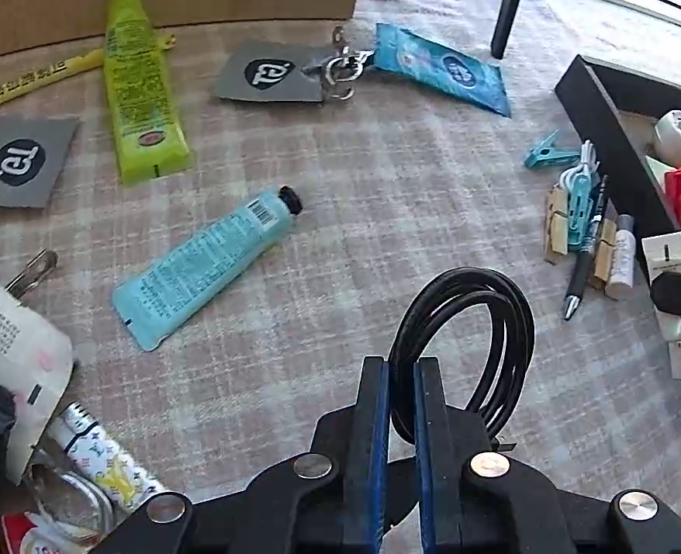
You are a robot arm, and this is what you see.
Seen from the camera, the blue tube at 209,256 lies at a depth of 23.5 cm.
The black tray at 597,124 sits 33.9 cm from the camera.
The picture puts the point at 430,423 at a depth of 9.3 cm.
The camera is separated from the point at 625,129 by 31.3 cm.
